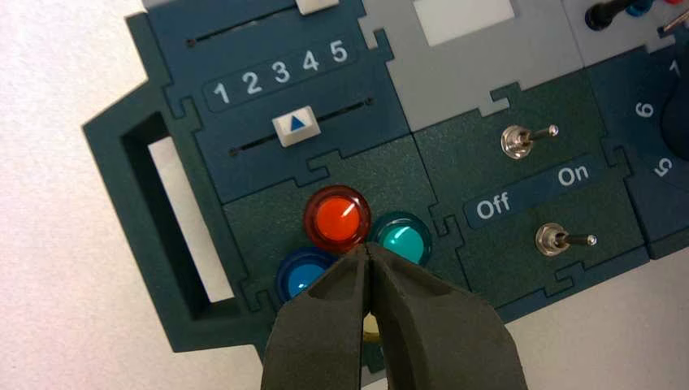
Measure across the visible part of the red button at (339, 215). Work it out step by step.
Real span ≈ 3.2 cm
Endpoints: (309, 238), (363, 198)
Span in pixels = √((363 - 309)² + (238 - 198)²) = 67 px
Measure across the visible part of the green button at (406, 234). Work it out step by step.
Real span ≈ 3.0 cm
Endpoints: (377, 219), (431, 248)
Span in pixels = √((431 - 377)² + (248 - 219)²) = 61 px
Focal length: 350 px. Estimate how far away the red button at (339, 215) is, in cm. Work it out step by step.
Distance = focal length · real span / span in pixels = 350 · 3.2 / 67 = 16.7 cm
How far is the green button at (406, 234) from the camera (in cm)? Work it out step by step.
Distance = focal length · real span / span in pixels = 350 · 3.0 / 61 = 17.2 cm
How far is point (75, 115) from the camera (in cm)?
24.6
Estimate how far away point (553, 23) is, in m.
0.182
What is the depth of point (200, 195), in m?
0.168
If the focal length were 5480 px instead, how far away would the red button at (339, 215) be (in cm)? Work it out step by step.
Distance = focal length · real span / span in pixels = 5480 · 3.2 / 67 = 261.7 cm
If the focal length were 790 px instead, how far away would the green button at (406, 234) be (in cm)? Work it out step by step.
Distance = focal length · real span / span in pixels = 790 · 3.0 / 61 = 38.9 cm
